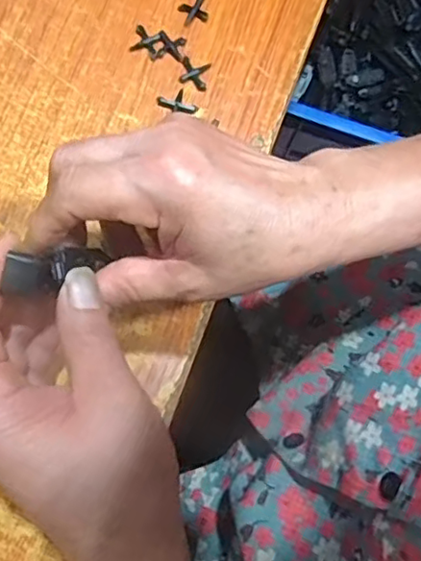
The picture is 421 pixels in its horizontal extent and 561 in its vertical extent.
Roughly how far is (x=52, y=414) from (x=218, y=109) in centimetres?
22.0

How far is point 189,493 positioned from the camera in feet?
1.44

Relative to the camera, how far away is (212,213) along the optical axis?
0.24 m

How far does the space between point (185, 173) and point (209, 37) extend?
0.590ft

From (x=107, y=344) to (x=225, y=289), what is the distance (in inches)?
2.19

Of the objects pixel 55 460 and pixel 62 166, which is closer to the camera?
pixel 55 460

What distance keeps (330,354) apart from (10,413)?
0.23 meters

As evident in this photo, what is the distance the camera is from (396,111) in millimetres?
816

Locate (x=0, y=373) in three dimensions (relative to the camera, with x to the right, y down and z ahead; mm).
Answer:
(-79, 35, 222)

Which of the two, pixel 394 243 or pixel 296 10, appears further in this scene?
pixel 296 10

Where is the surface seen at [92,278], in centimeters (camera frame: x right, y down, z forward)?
(-5.1, -0.1, 25.8)

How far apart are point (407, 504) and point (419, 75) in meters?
0.71

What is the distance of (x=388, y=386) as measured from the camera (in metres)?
0.30

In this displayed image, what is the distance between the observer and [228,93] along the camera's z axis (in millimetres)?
369

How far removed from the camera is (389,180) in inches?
10.74

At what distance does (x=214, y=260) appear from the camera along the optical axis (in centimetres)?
24.9

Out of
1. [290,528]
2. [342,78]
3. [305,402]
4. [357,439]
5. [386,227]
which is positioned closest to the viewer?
[386,227]

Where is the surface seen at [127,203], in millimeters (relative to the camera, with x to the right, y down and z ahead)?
(-33, -30, 235)

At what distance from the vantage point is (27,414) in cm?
21.8

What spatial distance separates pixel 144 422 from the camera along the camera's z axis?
230 mm

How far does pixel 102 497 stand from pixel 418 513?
0.13m

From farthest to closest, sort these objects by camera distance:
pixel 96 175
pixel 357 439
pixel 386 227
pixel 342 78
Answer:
pixel 342 78 > pixel 357 439 > pixel 386 227 > pixel 96 175
